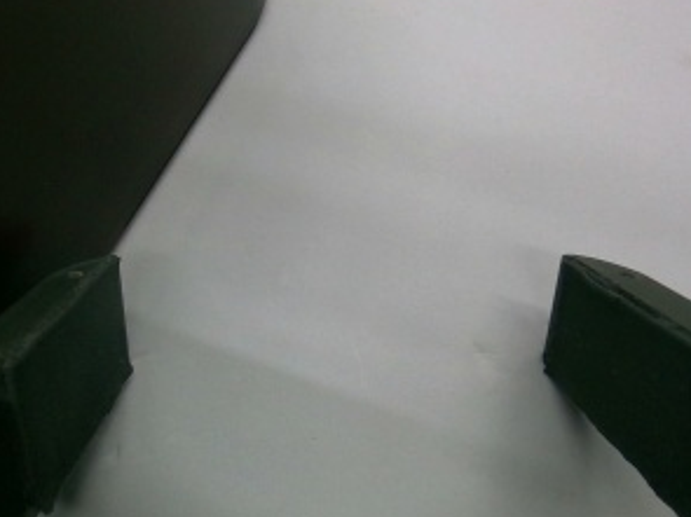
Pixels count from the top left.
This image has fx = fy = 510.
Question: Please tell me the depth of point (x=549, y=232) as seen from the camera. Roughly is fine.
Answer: 0.15 metres

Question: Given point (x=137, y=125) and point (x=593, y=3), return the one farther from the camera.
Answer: point (x=593, y=3)

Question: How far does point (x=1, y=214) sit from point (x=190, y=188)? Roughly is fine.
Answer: 0.06 metres

